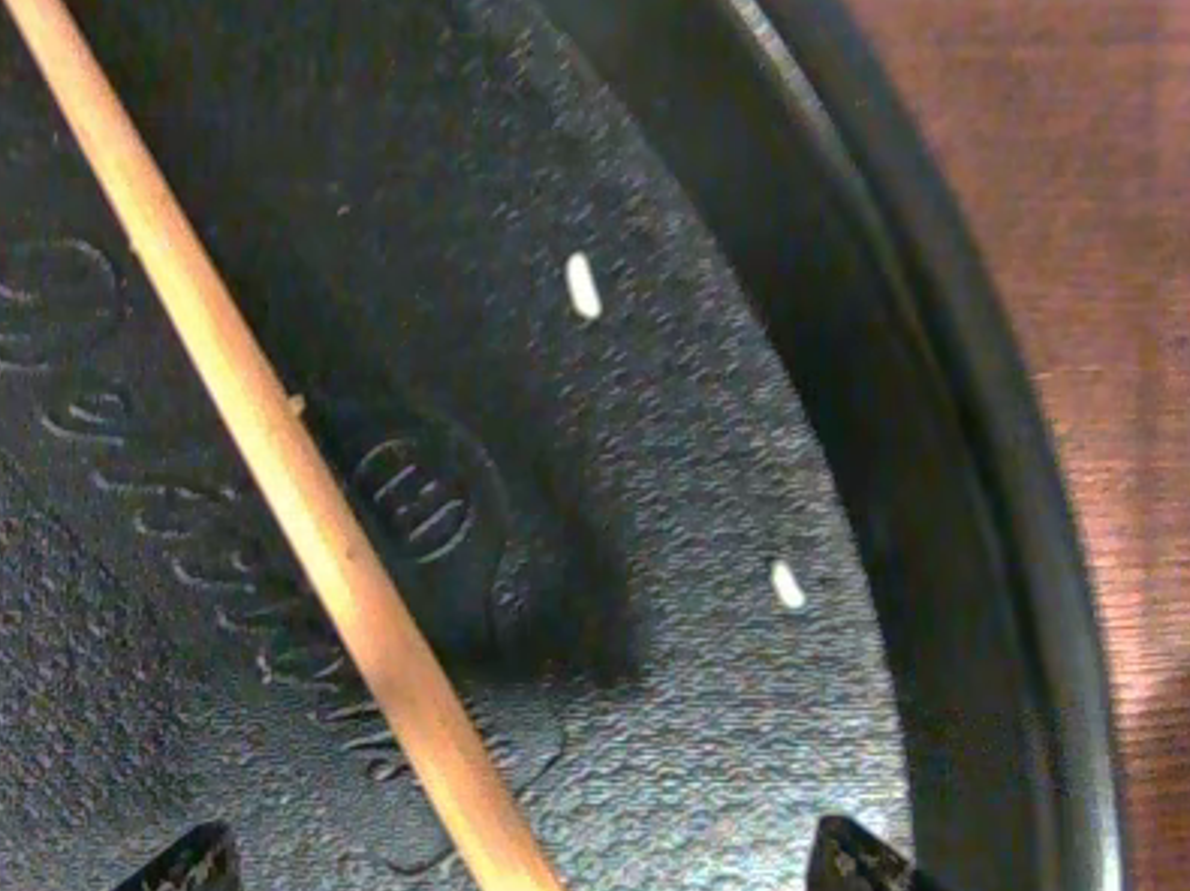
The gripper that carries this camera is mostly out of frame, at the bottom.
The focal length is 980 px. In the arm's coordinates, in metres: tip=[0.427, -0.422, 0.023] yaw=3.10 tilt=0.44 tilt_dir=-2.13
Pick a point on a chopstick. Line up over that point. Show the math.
Chopstick: at (474, 802)
Spot straight below the gripper: (510, 852)
Error right in the picture ≈ -0.003 m
Error up in the picture ≈ 0.005 m
Picture right, in the arm's axes = (cos(yaw), sin(yaw)) = (cos(3.10), sin(3.10)) = (-0.999, 0.042)
Picture up, in the arm's axes = (-sin(yaw), cos(yaw)) = (-0.042, -0.999)
Move = error right × picture right + error up × picture up = -0.003 × (-0.999, 0.042) + 0.005 × (-0.042, -0.999) = (0.003, -0.005) m
New position = tip + move = (0.427, -0.422) + (0.003, -0.005) = (0.430, -0.427) m
Length of the move = √(0.003² + (-0.005)²) = 0.006 m
Lined up before moving (within 0.02 m)? 0.006 < 0.02, so yes
